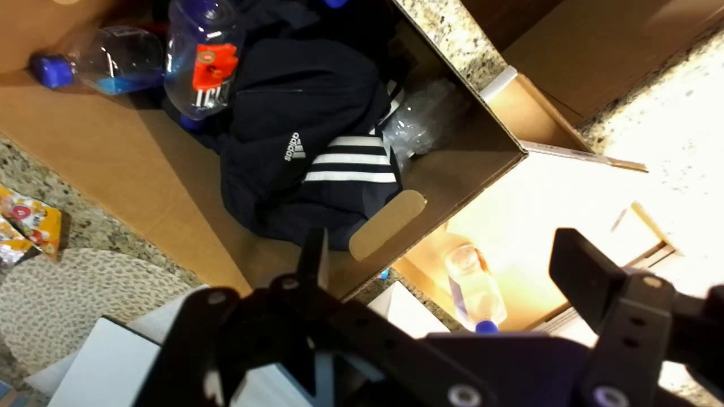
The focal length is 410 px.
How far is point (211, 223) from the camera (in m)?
0.49
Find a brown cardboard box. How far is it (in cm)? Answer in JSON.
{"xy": [109, 142], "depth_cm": 45.1}
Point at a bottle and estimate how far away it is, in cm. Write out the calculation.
Pixel: (114, 61)
Opposite edges: (92, 33), (103, 92)
Span in the image = √((103 − 92)² + (92 − 33)²) = 60 px
Physical span ≈ 6.2 cm
Depth = focal length × physical span ÷ span in the image = 410 × 6.2 ÷ 60 = 42.4 cm
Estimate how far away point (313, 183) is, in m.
0.48
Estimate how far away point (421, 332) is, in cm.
63.9
